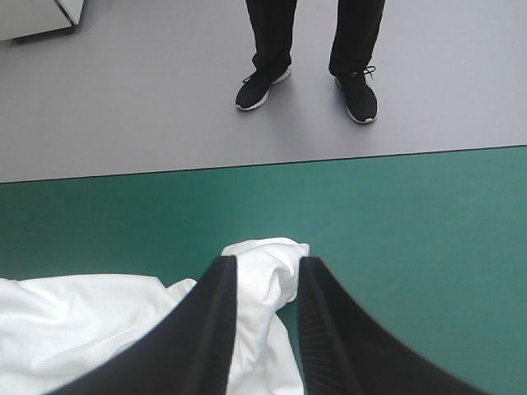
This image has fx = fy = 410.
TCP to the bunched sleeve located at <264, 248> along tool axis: 22.5 cm.
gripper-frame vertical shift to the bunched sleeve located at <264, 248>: Down by 12.0 cm.
